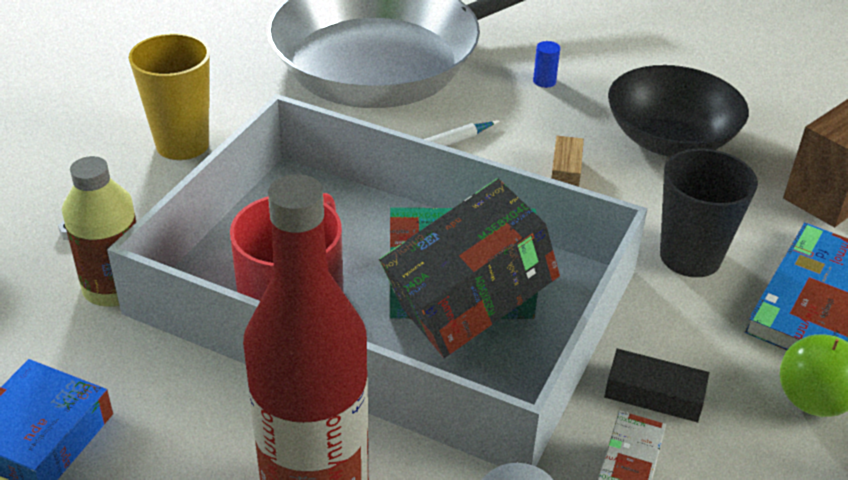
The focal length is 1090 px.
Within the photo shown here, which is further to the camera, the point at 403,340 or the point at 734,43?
the point at 734,43

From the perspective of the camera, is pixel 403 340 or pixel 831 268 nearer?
pixel 403 340

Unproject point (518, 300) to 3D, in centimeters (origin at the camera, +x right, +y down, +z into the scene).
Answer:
(7.5, 4.8, 86.5)

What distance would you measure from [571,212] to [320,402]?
1.314ft

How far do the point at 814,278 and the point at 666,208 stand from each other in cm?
14.8

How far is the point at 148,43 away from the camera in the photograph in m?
1.080

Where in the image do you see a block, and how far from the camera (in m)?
(657, 385), 0.866 m

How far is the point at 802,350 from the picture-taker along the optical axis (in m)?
0.856

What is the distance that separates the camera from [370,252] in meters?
1.007

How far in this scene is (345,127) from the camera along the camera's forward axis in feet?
3.436

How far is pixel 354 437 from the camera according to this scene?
2.300 feet

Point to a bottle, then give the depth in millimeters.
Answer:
(96, 226), 890 millimeters

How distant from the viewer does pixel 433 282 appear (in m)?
0.816

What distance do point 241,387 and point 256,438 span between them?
0.178 metres

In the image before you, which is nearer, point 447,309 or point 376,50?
point 447,309

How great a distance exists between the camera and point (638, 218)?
94.1cm

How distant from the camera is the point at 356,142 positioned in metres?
1.053

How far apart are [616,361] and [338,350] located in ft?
1.041

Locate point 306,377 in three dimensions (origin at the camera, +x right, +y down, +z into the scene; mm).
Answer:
(-69, 81, 643)
